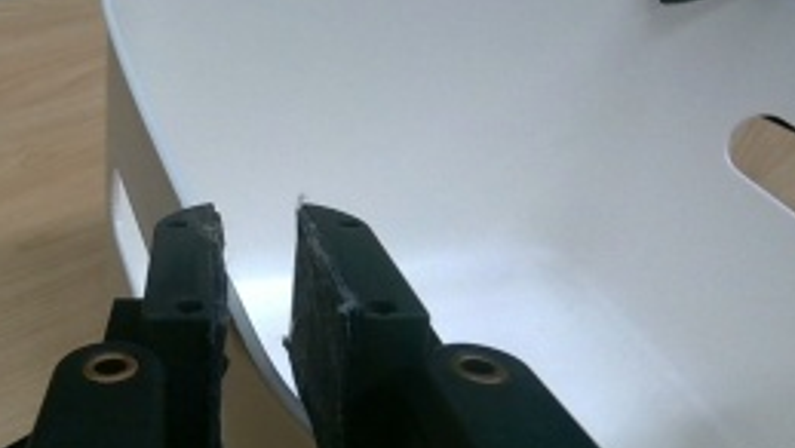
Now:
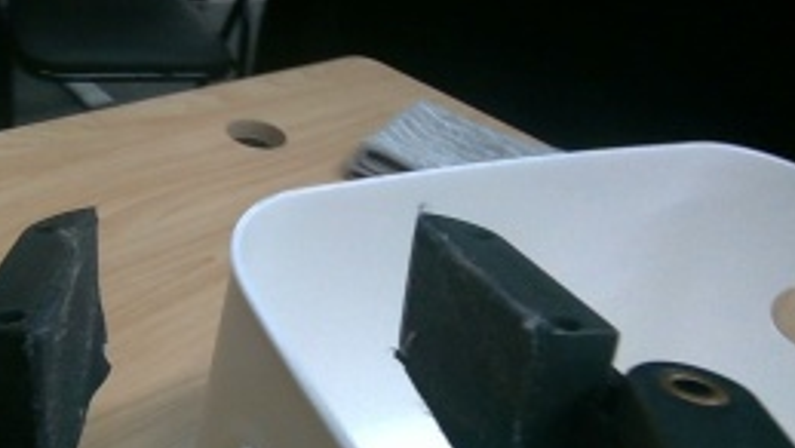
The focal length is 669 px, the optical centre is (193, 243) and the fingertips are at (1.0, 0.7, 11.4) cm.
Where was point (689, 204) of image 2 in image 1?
[645, 24]
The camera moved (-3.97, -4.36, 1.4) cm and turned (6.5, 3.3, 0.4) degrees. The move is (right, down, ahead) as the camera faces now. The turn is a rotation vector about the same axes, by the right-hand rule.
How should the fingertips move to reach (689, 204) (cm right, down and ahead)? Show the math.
In image 1: (645, 24)
Lens distortion: small
Corrected for the turn = (645, 24) rotated by (-6.5, -3.3, -0.4) degrees = (578, 109)
Disparity in x = 578 - 689 = -111 px
Pixels from centre = 578 - 193 = 385 px
Depth = (focal length × move right - pixels from centre × move ahead) / disparity = (669 × (-3.97) - 385 × 1.4) / (-111) = (-2655.93 - 539) / (-111) = -3194.93 / (-111) = 28.8 cm
Right of the camera ≈ 21.6 cm
Down from the camera ≈ -1.7 cm
From the fingertips = (right, down, depth) - fingertips = (21.6, -1.7, 28.8) - (1.0, 0.7, 11.4) = (20.6, -2.4, 17.4) cm
Between the fingers? no
